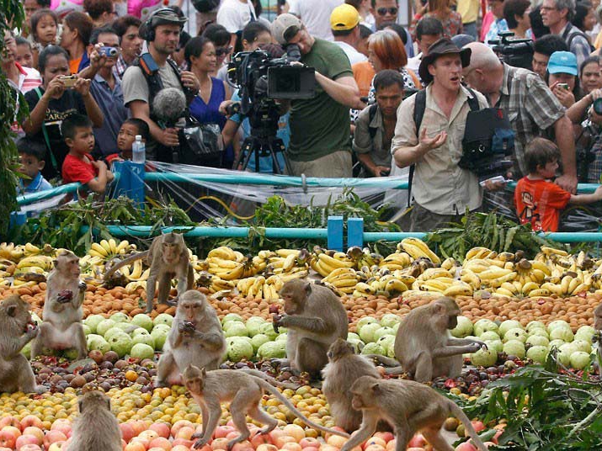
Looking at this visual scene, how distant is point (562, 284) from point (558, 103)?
2.70 m

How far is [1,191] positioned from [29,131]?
104cm

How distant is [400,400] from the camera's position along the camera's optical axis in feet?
19.6

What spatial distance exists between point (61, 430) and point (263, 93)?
22.3 ft

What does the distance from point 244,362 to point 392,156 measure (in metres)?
4.57

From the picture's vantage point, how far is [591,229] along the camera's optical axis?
40.9 feet

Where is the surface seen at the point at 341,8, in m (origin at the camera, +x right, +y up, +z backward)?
(0.50, 2.66, -14.55)

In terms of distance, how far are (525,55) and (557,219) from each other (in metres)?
2.32

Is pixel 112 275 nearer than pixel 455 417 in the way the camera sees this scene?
No

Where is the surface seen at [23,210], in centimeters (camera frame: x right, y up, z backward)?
(-282, 15, -1212)

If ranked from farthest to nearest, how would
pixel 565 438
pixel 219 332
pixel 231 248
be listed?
pixel 231 248, pixel 219 332, pixel 565 438

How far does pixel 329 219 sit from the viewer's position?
11482 millimetres

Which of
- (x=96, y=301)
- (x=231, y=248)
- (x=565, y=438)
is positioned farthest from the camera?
(x=231, y=248)

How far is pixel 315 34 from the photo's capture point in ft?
51.8

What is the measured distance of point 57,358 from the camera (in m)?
8.48

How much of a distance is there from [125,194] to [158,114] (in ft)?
3.18

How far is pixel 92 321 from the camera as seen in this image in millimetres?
9147

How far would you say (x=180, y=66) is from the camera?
1512cm

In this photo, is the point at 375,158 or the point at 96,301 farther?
the point at 375,158

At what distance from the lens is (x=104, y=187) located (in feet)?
40.8

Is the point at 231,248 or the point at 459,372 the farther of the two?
the point at 231,248

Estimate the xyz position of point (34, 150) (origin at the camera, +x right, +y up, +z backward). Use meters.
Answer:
(-2.80, 0.79, -12.49)

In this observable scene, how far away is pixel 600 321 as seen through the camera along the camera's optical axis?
743 centimetres
